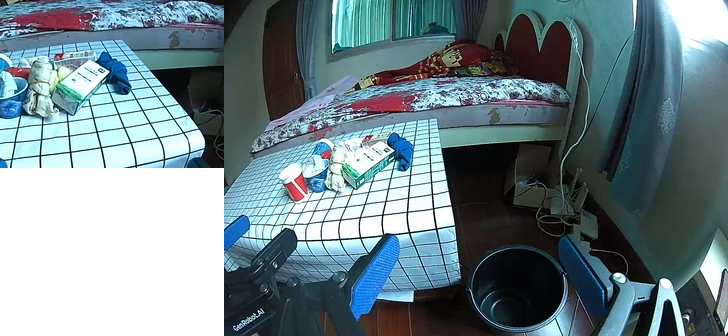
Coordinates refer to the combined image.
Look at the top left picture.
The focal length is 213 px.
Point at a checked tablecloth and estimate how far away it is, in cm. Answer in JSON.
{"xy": [66, 140], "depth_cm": 32.6}
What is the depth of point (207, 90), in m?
1.055
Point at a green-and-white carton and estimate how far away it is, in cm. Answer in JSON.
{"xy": [82, 86], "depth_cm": 38.5}
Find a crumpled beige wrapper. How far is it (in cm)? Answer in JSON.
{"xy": [40, 91], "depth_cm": 36.9}
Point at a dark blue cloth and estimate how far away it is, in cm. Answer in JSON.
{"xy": [116, 74], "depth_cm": 45.3}
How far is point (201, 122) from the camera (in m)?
0.877
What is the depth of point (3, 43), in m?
0.733
